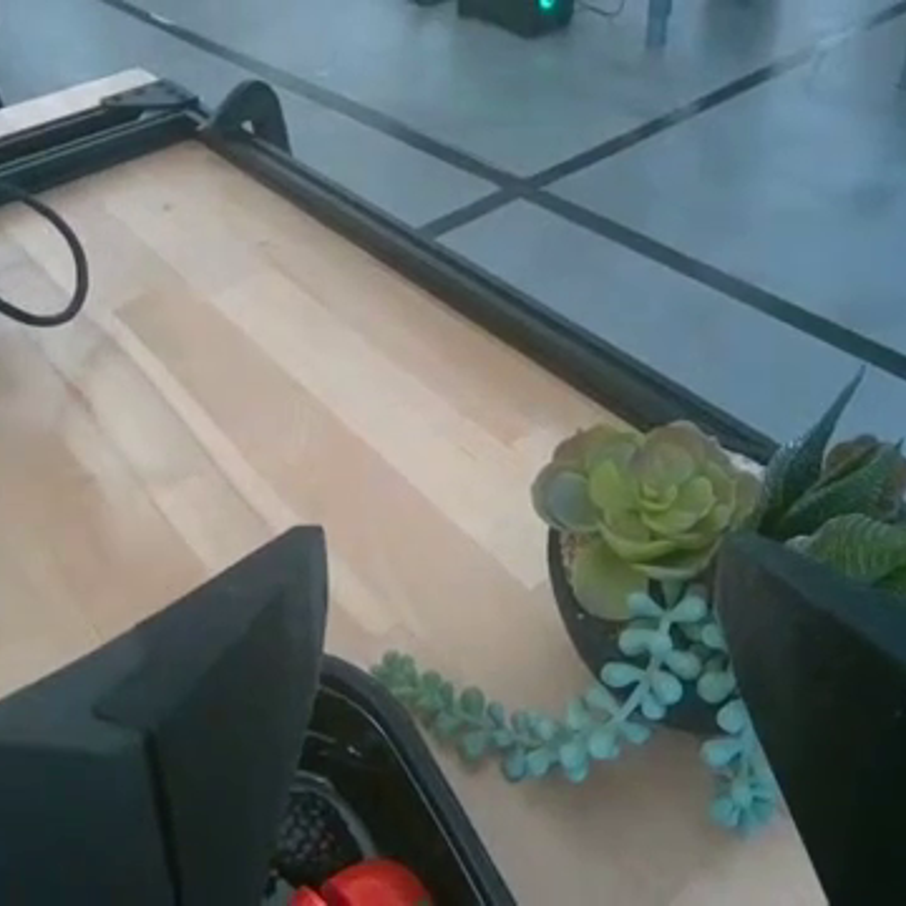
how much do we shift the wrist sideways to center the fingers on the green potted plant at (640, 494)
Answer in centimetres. The left/right displacement of the green potted plant at (640, 494) relative to the tool tip is 4.8 cm right.
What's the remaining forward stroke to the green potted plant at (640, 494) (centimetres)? The gripper's remaining advance to be level with the green potted plant at (640, 494) is 13.4 cm.
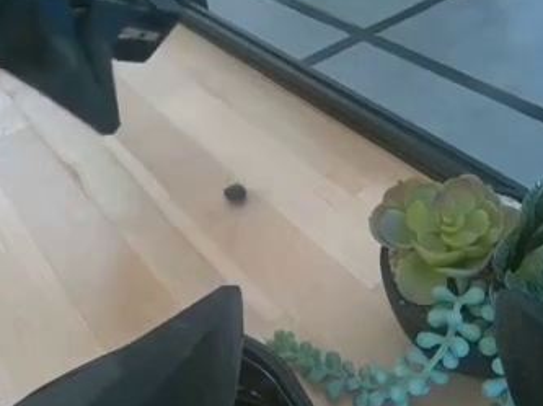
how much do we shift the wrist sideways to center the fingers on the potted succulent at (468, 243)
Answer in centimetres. The left/right displacement of the potted succulent at (468, 243) relative to the tool tip is 5.3 cm right.
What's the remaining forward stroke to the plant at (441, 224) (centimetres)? The gripper's remaining advance to be level with the plant at (441, 224) is 13.6 cm.
